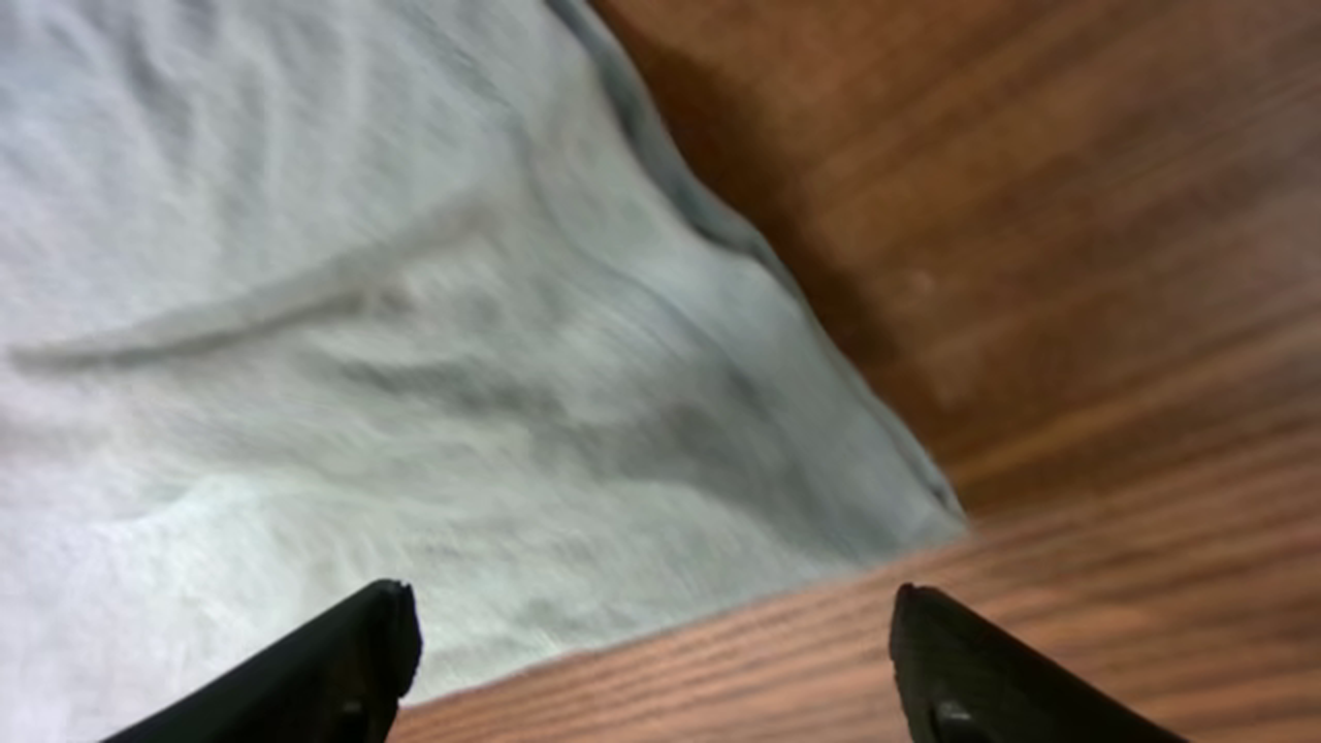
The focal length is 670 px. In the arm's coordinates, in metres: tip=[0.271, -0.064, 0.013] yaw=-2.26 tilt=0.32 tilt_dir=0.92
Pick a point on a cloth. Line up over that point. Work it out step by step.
Cloth: at (415, 349)
Spot straight below the gripper: (700, 510)
Offset right in the image ≈ -0.056 m
Offset up in the image ≈ 0.022 m
Image right, in the arm's axes = (cos(yaw), sin(yaw)) = (cos(-2.26), sin(-2.26)) = (-0.636, -0.772)
Image up, in the arm's axes = (-sin(yaw), cos(yaw)) = (0.772, -0.636)
Move = offset right × image right + offset up × image up = -0.056 × (-0.636, -0.772) + 0.022 × (0.772, -0.636) = (0.053, 0.029) m
New position = tip + move = (0.271, -0.064) + (0.053, 0.029) = (0.324, -0.035) m
Length of the move = √(0.053² + 0.029²) = 0.060 m
Lined up before the move (within 0.02 m)? 0.060 ≥ 0.02, so no
